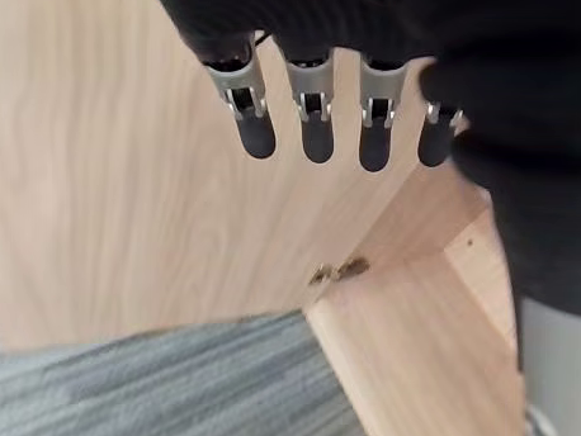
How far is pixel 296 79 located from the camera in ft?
0.504

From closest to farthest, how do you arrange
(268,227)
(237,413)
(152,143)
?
(152,143) → (268,227) → (237,413)

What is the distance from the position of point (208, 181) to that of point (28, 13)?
15.5 centimetres

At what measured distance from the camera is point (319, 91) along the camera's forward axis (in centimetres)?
16.3

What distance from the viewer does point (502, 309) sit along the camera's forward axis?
61.7cm

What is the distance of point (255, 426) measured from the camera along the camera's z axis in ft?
1.804

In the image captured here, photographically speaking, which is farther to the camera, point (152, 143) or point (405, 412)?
point (405, 412)

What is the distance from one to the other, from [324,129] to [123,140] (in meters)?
0.158

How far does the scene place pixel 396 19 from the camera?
0.210 ft

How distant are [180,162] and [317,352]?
418mm

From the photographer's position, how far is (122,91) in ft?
0.856

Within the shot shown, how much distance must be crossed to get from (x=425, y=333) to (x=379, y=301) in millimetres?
94

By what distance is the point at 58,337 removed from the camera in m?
0.479

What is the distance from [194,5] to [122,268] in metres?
0.361

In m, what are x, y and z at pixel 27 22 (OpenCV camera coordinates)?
(-0.130, -0.097, 0.220)

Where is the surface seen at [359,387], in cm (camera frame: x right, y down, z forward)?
(10.1, 24.7, 55.6)

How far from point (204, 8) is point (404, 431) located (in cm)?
59.9

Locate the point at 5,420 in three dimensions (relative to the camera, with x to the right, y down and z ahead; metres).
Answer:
(-0.311, 0.224, 0.457)

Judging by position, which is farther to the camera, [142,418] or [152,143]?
[142,418]

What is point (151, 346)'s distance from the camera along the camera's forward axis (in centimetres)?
53.7

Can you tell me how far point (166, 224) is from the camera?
368 millimetres

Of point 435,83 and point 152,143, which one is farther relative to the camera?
point 152,143

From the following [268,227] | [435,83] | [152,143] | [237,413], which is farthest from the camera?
[237,413]
